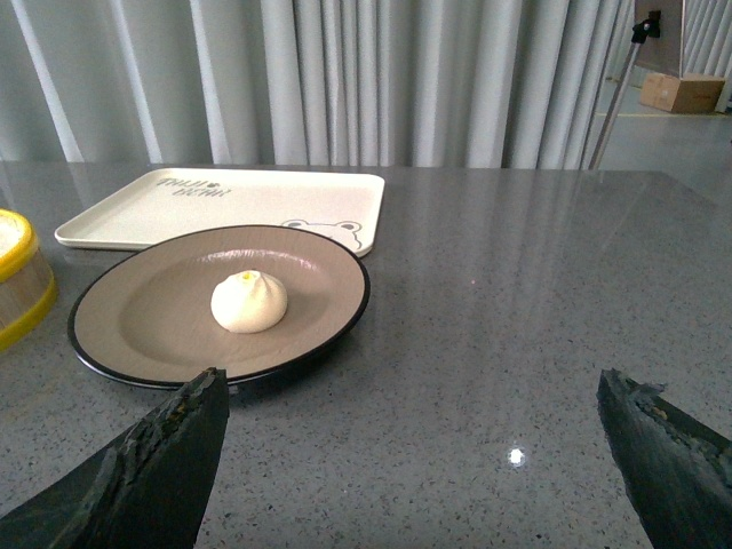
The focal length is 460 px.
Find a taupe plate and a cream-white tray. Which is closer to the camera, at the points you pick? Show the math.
Taupe plate: at (143, 328), depth: about 34.5 cm
Cream-white tray: at (172, 203), depth: about 63.3 cm
Depths: 34.5 < 63.3
Closer to the camera: taupe plate
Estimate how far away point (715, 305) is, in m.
0.419
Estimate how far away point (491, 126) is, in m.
0.756
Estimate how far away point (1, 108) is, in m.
0.775
